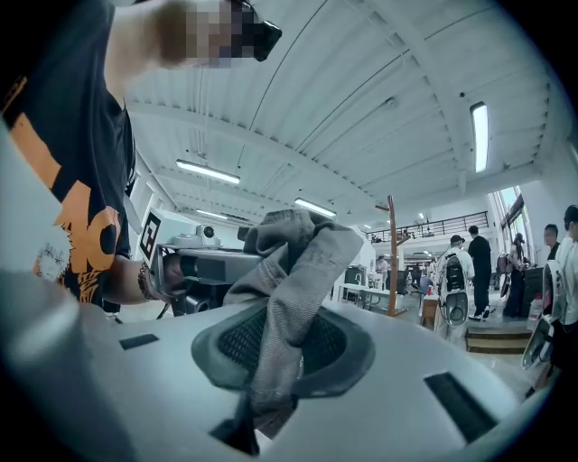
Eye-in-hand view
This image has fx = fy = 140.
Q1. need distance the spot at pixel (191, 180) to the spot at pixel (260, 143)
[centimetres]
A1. Around 254.2 cm

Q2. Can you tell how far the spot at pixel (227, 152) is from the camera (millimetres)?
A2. Around 2294 mm

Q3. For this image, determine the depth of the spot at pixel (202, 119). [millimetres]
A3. Around 1484 mm

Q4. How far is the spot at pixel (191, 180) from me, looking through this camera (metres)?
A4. Around 3.144 m

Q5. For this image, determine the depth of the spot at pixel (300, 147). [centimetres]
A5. Around 216.1 cm

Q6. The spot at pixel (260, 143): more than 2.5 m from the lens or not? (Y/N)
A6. N

